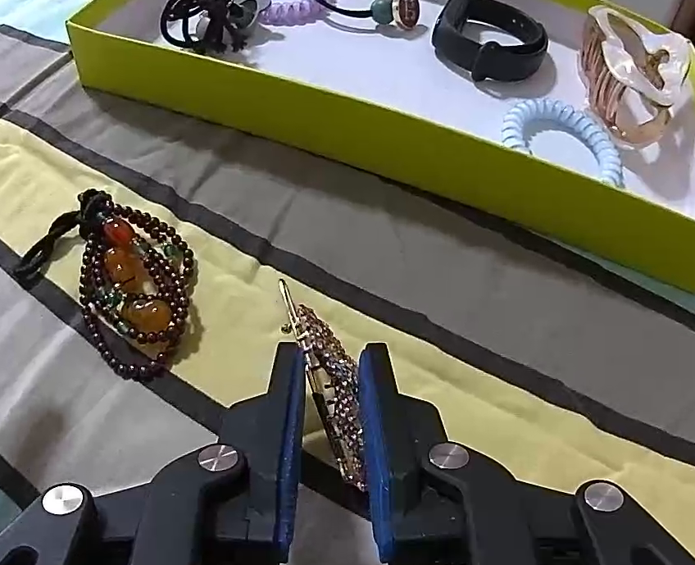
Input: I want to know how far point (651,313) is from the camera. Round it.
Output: 0.15 meters
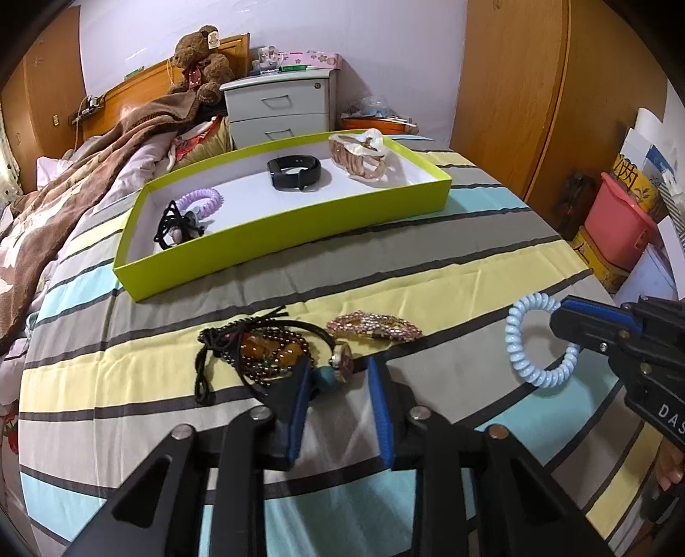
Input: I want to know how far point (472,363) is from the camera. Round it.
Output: 0.13 meters
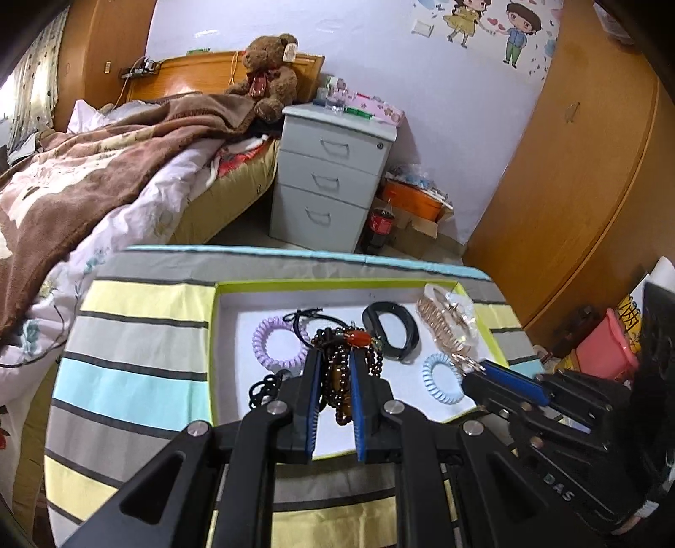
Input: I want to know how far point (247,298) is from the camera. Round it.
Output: 0.23 meters
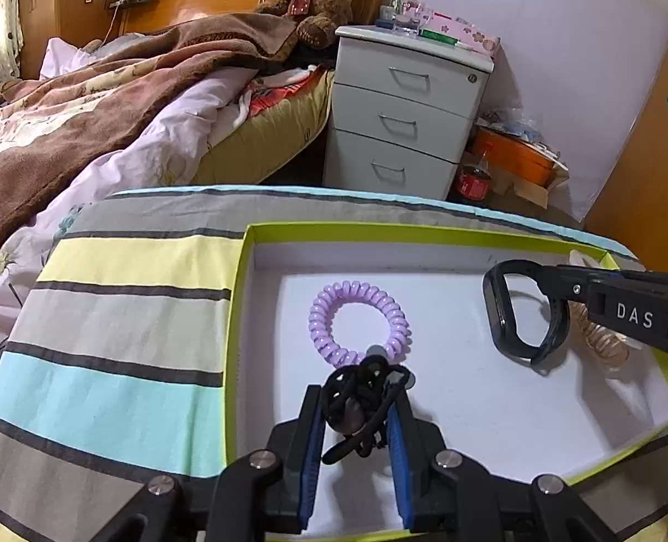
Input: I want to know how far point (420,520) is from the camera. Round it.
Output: 0.06 meters
